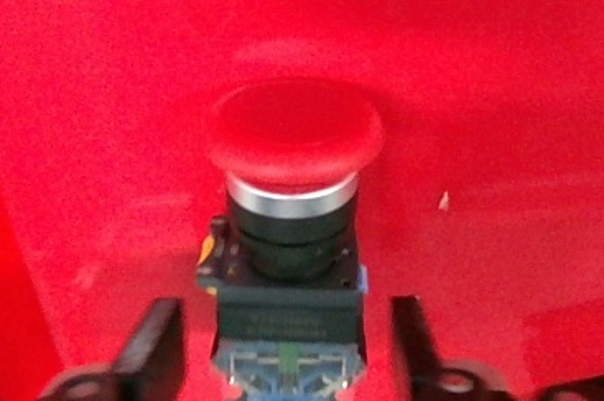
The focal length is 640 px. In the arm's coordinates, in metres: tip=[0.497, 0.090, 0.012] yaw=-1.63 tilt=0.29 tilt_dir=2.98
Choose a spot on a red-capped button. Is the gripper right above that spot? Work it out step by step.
Red-capped button: at (302, 133)
Where the gripper would land: (287, 357)
Offset right in the picture ≈ 0.005 m
Offset up in the picture ≈ 0.062 m
Picture right, in the arm's axes = (cos(yaw), sin(yaw)) = (cos(-1.63), sin(-1.63)) = (-0.059, -0.998)
Picture up, in the arm's axes = (-sin(yaw), cos(yaw)) = (0.998, -0.059)
Move = offset right * picture right + offset up * picture up = 0.005 * (-0.059, -0.998) + 0.062 * (0.998, -0.059) = (0.062, -0.009) m
New position = tip + move = (0.497, 0.090) + (0.062, -0.009) = (0.559, 0.081) m
Distance to move = sqrt(0.062^2 + (-0.009)^2) = 0.063 m
Lined up (within 0.02 m)? 0.063 >= 0.02, so no
